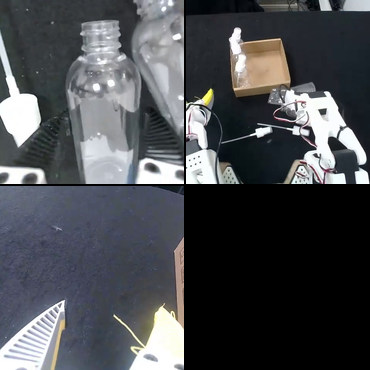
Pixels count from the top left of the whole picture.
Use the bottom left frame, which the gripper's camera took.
<question>I'd like the distance from the camera to pixel 71,238. Answer in metres. Format: JSON</question>
<answer>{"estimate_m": 0.237}</answer>
<question>Let me know whether pixel 137,327 is farther from the camera than 0.1 m. Format: JSON</question>
<answer>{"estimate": true}</answer>
<question>Please tell me the depth of pixel 63,260 as seen from the camera. Answer in metres. Format: JSON</question>
<answer>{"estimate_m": 0.223}</answer>
<question>I'm trying to tell which is farther from the camera, pixel 81,256 or pixel 56,319. Format: JSON</question>
<answer>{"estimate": "pixel 81,256"}</answer>
<question>I'm wondering how far pixel 63,260 is from pixel 56,319. Answer in metres. Format: JSON</question>
<answer>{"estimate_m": 0.126}</answer>
<question>Compute the depth of pixel 48,301 in camera coordinates. Answer in metres. Format: JSON</question>
<answer>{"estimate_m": 0.197}</answer>
